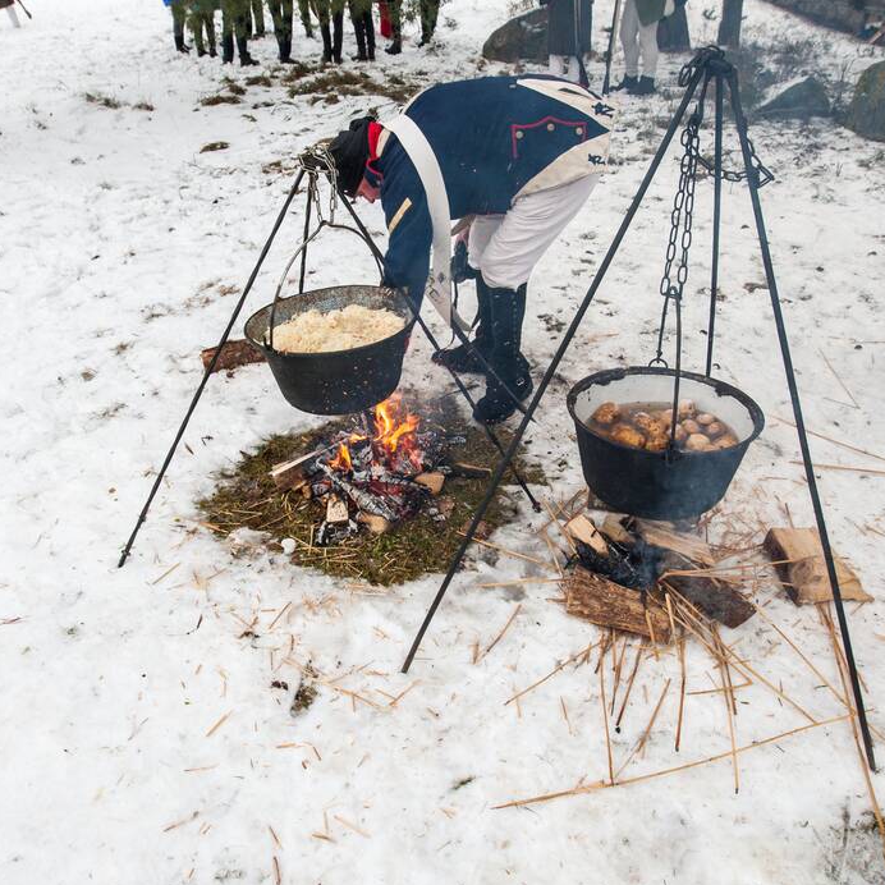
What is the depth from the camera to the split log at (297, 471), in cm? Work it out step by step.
Edge pixels: (269, 474), (323, 454)
True size across the line of sight ≈ 32.0 cm
Size in pixels = √((323 − 269)² + (474 − 454)²) = 58 px
Focal length ≈ 690 px
Distance = focal length × true size ÷ size in pixels = 690 × 32.0 ÷ 58 = 380.7 cm
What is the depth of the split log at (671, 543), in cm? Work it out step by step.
Edge pixels: (635, 522), (711, 555)
True size across the line of sight ≈ 39.8 cm
Size in pixels = √((711 − 635)² + (555 − 522)²) = 83 px
Distance = focal length × true size ÷ size in pixels = 690 × 39.8 ÷ 83 = 330.9 cm
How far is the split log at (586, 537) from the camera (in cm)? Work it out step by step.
Edge pixels: (570, 518), (606, 555)
True size across the line of sight ≈ 24.7 cm
Size in pixels = √((606 − 570)² + (555 − 518)²) = 52 px
Distance = focal length × true size ÷ size in pixels = 690 × 24.7 ÷ 52 = 327.8 cm
